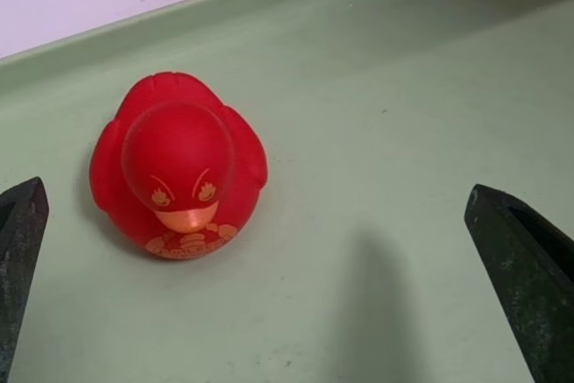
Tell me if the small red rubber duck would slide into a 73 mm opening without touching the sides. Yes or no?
Yes.
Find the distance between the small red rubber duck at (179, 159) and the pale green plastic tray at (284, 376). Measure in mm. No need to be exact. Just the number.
61
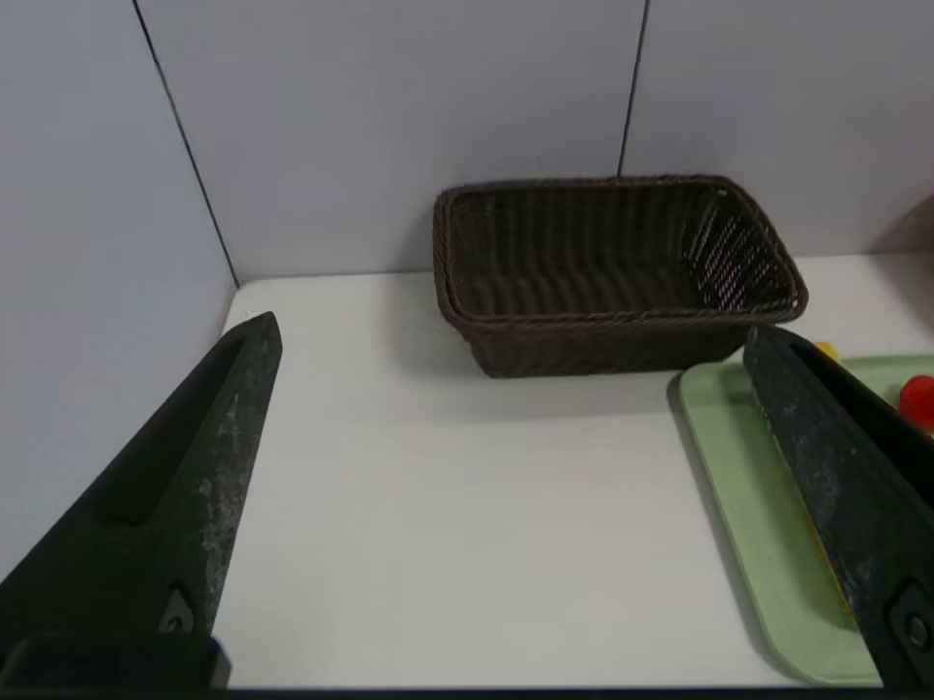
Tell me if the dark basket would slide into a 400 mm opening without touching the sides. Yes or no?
Yes.
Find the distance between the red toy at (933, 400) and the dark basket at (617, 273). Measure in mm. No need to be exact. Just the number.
289
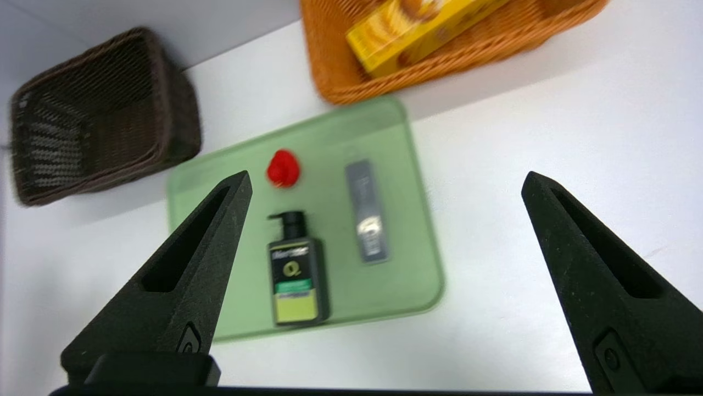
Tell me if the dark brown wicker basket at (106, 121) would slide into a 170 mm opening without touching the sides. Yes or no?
No.
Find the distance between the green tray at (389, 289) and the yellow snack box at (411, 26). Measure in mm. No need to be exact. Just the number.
296
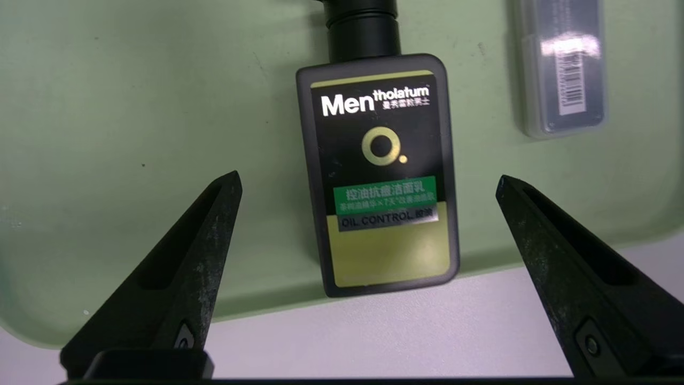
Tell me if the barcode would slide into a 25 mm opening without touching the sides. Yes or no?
Yes.
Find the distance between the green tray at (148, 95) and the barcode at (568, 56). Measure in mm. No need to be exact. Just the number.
205
